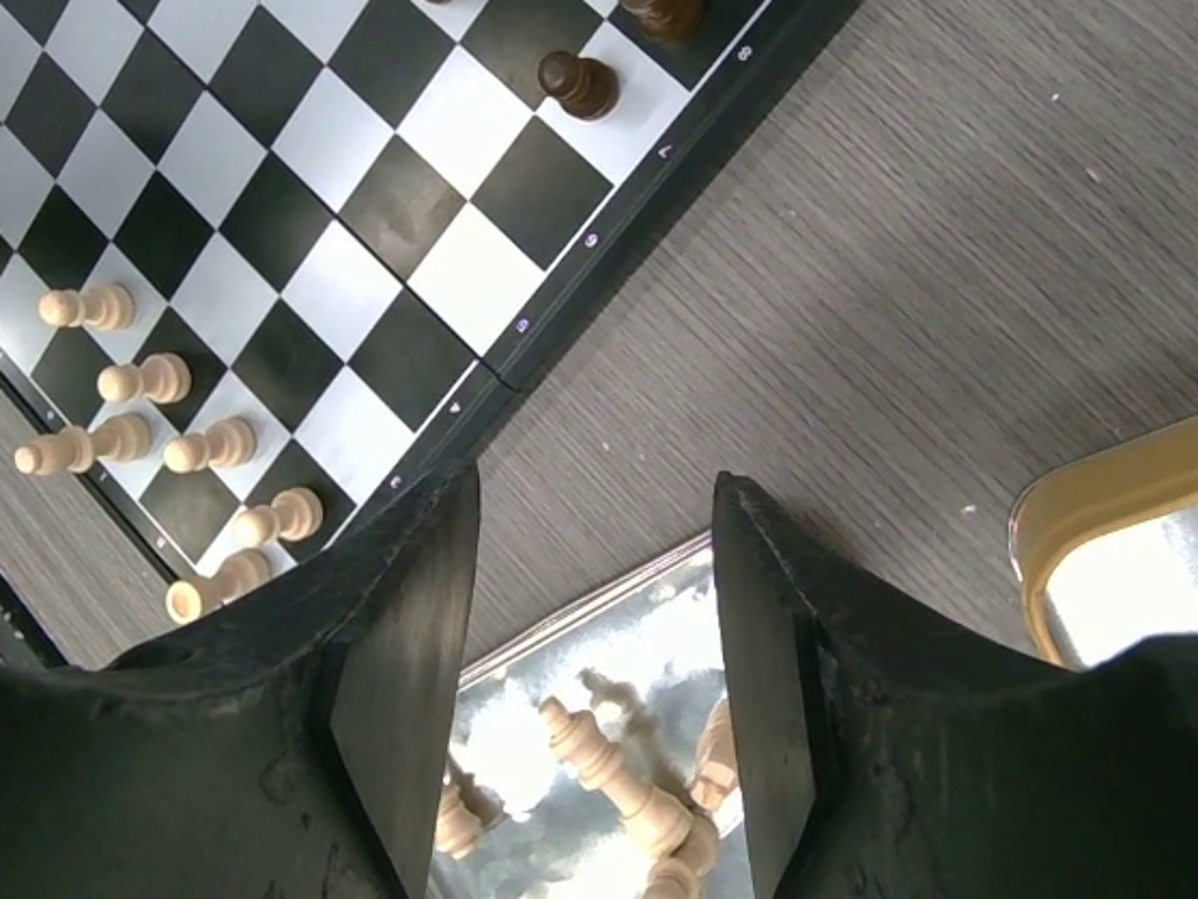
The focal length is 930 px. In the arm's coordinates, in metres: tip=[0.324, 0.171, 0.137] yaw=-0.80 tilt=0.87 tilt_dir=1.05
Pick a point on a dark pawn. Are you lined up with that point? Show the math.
Dark pawn: at (579, 82)
Going straight down, the gripper lands at: (730, 421)
Gap right in the picture ≈ -0.032 m
Gap up in the picture ≈ 0.089 m
Picture right, in the arm's axes = (cos(yaw), sin(yaw)) = (cos(-0.80), sin(-0.80)) = (0.697, -0.717)
Picture up, in the arm's axes = (-sin(yaw), cos(yaw)) = (0.717, 0.697)
Move = gap right * picture right + gap up * picture up = -0.032 * (0.697, -0.717) + 0.089 * (0.717, 0.697) = (0.042, 0.085) m
Target = tip + move = (0.324, 0.171) + (0.042, 0.085) = (0.366, 0.256) m
Length of the move = sqrt(0.042^2 + 0.085^2) = 0.095 m
Lined up (within 0.02 m)? 0.095 >= 0.02, so no
